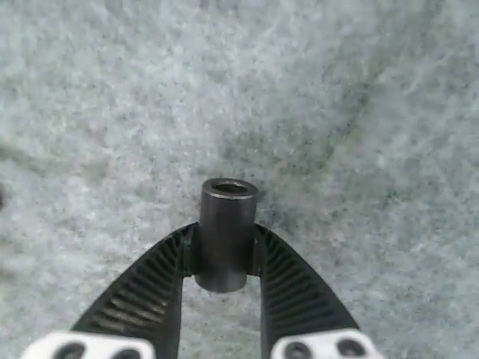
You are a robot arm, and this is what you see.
In this image, is the dark sleeve narrower than 1.6 inches?
Yes
Let me know the depth of the dark sleeve.
4 inches
